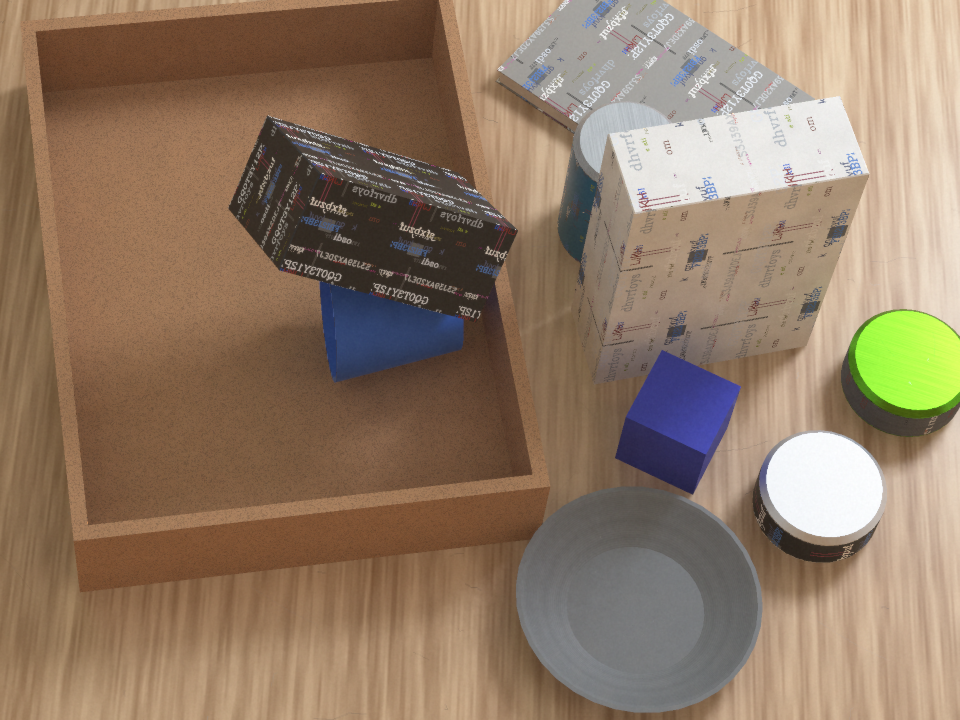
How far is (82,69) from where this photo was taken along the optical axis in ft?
6.16

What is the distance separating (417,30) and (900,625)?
54.3 cm

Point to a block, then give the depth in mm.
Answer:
(677,422), 1739 mm

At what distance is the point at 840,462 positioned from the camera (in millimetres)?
1759

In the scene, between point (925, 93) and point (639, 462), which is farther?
point (925, 93)

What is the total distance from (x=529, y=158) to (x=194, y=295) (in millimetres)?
264

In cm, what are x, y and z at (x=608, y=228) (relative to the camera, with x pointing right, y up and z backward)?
(8.2, 8.4, -169.8)

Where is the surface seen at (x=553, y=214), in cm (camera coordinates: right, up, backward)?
(5.2, 10.3, -188.1)

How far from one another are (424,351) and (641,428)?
0.15 m

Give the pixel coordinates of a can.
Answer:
(819, 496)

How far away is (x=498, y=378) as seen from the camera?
1.79 metres

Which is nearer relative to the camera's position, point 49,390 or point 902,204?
point 49,390

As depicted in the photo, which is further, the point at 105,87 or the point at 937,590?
the point at 105,87

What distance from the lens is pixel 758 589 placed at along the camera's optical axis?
1721 mm

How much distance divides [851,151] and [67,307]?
540 millimetres

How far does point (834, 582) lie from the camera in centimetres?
175.4

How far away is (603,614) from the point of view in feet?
5.66

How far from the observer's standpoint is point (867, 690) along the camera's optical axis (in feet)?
5.63

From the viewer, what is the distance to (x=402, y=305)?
174.2cm
